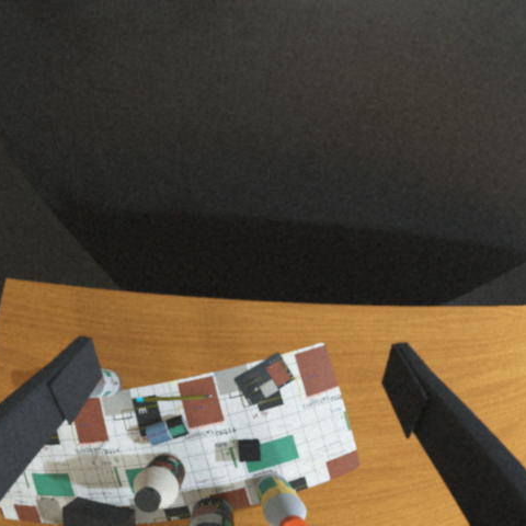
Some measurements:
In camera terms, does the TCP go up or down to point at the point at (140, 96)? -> up
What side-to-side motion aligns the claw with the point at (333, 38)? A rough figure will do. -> right 9 cm
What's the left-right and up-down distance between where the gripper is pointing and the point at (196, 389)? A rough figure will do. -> left 9 cm; down 27 cm
